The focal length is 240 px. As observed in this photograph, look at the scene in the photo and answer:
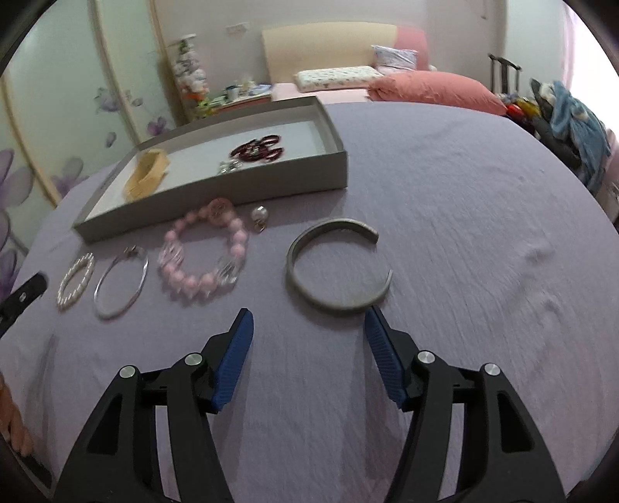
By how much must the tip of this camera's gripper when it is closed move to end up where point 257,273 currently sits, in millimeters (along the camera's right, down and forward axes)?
(-34, -22, 23)

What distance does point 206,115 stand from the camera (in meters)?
1.673

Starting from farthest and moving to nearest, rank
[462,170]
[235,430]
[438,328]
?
[462,170], [438,328], [235,430]

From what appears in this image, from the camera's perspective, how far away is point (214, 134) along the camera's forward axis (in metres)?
0.317

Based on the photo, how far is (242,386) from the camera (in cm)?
10.7

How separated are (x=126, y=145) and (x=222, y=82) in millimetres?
1077

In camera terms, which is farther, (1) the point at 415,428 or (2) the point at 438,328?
(2) the point at 438,328

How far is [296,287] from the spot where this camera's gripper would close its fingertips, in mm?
19

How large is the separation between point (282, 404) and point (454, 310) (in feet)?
0.353

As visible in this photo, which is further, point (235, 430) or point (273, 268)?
point (273, 268)

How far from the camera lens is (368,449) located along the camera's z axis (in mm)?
80

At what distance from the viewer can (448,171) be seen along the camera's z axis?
20.4cm

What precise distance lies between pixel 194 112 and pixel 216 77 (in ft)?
1.232

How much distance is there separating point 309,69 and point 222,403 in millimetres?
2228

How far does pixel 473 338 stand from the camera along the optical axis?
0.105 meters

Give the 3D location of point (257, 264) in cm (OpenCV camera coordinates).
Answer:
(-3.4, 0.8, 15.7)

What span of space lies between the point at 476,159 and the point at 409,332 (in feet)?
0.779

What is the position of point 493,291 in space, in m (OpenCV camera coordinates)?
(0.120, 0.026, 0.120)

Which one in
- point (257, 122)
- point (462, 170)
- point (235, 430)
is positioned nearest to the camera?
point (235, 430)

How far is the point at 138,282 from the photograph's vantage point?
0.158 metres

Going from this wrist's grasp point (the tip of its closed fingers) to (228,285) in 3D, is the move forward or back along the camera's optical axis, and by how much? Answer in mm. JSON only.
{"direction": "forward", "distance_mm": 19}

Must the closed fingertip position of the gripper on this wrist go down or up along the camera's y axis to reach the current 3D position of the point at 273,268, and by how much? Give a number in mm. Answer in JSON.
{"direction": "up", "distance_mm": 25}

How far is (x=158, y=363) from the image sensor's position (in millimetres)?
115

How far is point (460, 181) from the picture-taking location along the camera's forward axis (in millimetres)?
193

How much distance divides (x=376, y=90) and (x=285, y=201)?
1.381m

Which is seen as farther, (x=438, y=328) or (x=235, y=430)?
(x=438, y=328)

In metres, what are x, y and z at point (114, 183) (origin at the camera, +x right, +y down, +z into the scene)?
(-0.297, -0.104, 0.264)
